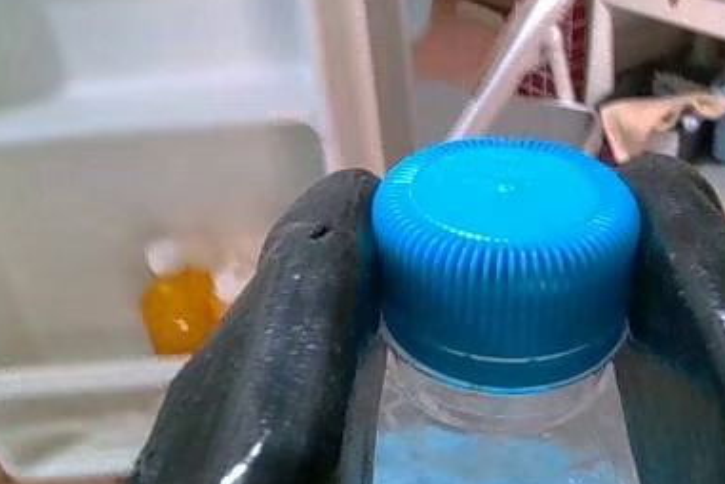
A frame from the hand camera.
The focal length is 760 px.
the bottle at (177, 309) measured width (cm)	6.0
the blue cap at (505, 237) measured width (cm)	2.7
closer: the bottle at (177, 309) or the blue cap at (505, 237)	blue cap
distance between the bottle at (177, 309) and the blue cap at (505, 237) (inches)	25.1
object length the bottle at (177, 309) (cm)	9.8
